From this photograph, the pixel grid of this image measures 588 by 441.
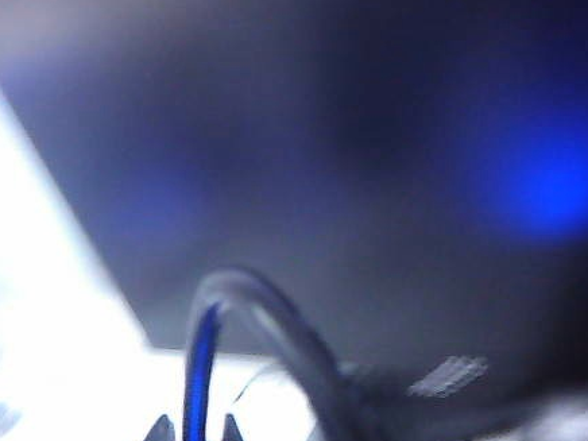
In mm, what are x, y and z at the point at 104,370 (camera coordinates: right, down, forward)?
(-218, 172, 706)

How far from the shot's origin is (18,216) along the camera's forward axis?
67.6cm

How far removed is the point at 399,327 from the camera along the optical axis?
1.160ft

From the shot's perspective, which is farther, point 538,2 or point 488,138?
point 488,138

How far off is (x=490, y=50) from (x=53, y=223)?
52.9 cm

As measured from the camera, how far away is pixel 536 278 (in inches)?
11.66

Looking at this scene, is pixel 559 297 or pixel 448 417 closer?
pixel 559 297

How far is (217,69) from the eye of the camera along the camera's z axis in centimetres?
32.1

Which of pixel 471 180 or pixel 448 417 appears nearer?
pixel 471 180

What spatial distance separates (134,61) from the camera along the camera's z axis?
1.136ft

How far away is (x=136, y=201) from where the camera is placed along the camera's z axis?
409 millimetres

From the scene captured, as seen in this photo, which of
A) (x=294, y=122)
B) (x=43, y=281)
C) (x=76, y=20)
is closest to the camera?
(x=294, y=122)

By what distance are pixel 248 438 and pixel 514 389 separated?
25.0 centimetres

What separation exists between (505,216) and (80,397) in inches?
21.40

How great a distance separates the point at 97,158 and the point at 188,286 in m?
0.108

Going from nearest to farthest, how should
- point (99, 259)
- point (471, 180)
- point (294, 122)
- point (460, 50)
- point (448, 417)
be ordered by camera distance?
point (460, 50)
point (471, 180)
point (294, 122)
point (448, 417)
point (99, 259)

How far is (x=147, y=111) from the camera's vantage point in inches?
14.20

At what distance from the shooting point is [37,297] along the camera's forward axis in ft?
2.412

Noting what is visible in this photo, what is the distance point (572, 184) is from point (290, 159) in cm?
13.5

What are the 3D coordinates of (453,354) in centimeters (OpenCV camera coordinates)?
(8.7, 7.2, 34.5)

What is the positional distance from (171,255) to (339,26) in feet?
0.689

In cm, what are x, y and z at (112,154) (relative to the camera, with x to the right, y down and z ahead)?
(-11.9, -4.3, 39.6)

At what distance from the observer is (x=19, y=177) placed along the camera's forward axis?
2.102 feet
